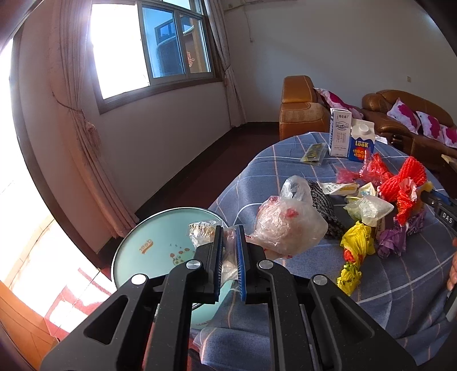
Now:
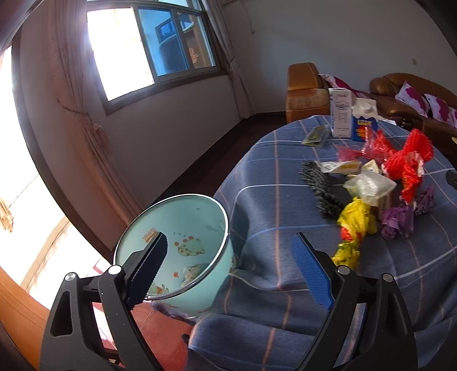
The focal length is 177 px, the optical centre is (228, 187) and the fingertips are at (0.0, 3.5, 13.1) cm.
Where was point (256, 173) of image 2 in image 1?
[258, 190]
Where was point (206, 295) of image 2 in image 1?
[206, 309]
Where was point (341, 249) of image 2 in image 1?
[346, 270]
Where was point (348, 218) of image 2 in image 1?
[351, 240]
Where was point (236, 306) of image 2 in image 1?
[240, 320]
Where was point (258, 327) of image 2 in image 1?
[266, 340]
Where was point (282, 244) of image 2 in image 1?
[289, 262]
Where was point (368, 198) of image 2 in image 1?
[369, 220]
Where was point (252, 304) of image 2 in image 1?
[256, 317]
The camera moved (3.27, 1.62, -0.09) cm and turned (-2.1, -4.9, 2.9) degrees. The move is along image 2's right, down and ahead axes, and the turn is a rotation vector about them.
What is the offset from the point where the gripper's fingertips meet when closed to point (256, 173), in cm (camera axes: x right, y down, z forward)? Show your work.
Match in image 1: (258, 190)
Lens distortion: small
Corrected for the turn = (258, 190) rotated by (2.1, 4.9, -2.9) degrees = (274, 182)
Disparity in x = 274 − 256 = 18 px
Pixels from centre = 274 − 228 = 46 px
Depth = (focal length × move right − pixels from centre × move ahead) ÷ disparity = (177 × 3.27 − 46 × (-0.09)) ÷ 18 = (578.79 − (-4.14)) ÷ 18 = 582.93 ÷ 18 = 32.4 cm
Right of the camera = (x − centre x) × depth ÷ focal length = (256 − 228) × 32.4 ÷ 177 = 5.1 cm
Down from the camera = (y − centre y) × depth ÷ focal length = (173 − 187) × 32.4 ÷ 177 = -2.6 cm
From the fingertips = (right, down, depth) − fingertips = (5.1, -2.6, 32.4) − (0.0, 3.5, 13.1) = (5.1, -6.1, 19.3) cm
Would closing now pinch that exact spot? no
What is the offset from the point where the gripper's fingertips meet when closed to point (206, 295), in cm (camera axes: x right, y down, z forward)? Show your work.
Match in image 1: (206, 309)
Lens distortion: too large to triangulate
Depth by eye ≈ 22.3 cm
Right of the camera ≈ -3.3 cm
Down from the camera ≈ 15.8 cm
From the fingertips = (right, down, depth) − fingertips = (-3.3, 15.8, 22.3) − (0.0, 3.5, 13.1) = (-3.3, 12.3, 9.2) cm
Would closing now pinch that exact spot? no
